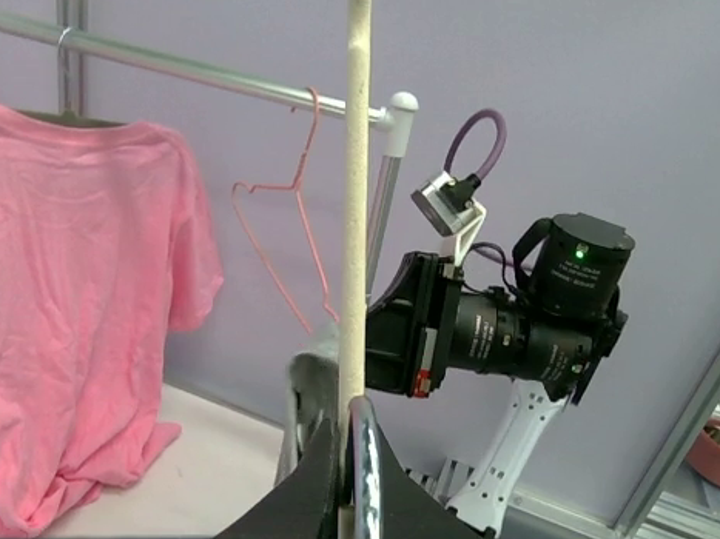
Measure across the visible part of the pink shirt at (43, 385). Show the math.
True span ~ 43.5 cm
Edges: (43, 122), (43, 528)
Span in pixels = 528 - 122 = 406 px
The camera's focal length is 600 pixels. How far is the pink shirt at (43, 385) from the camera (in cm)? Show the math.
Depth = focal length * true span / span in pixels = 600 * 43.5 / 406 = 64.3 cm
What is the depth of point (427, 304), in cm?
41.2
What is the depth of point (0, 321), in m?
0.63
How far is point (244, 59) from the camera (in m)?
0.83
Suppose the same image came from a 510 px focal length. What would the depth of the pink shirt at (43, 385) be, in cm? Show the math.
Depth = focal length * true span / span in pixels = 510 * 43.5 / 406 = 54.6 cm
